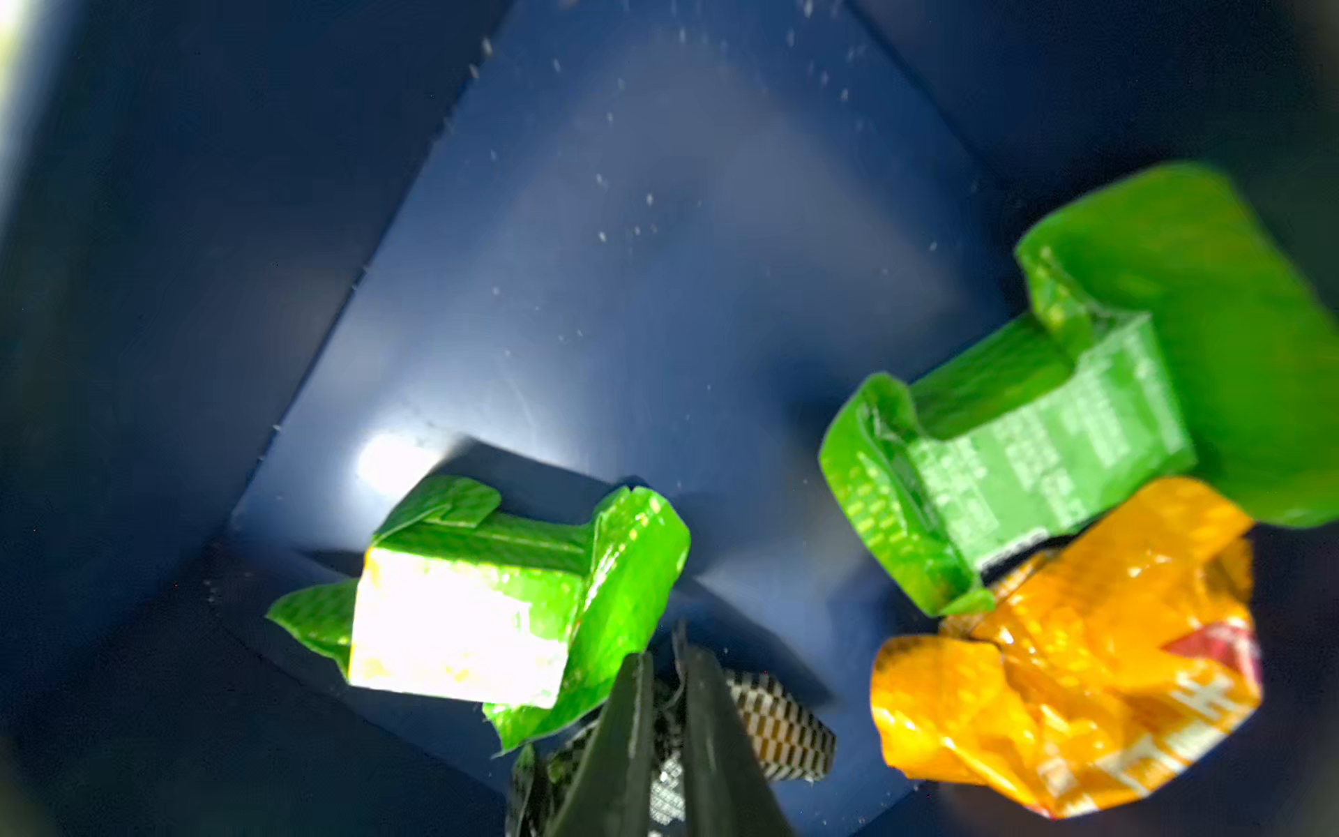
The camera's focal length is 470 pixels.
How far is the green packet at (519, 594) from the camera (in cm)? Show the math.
Physical span ≈ 6.1 cm
Edge pixels: (376, 532), (644, 649)
Span in the image = √((644 − 376)² + (649 − 532)²) = 292 px
Depth = focal length × physical span ÷ span in the image = 470 × 6.1 ÷ 292 = 9.8 cm
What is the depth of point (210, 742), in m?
0.103
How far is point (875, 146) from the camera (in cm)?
8.4
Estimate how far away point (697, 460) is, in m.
0.103
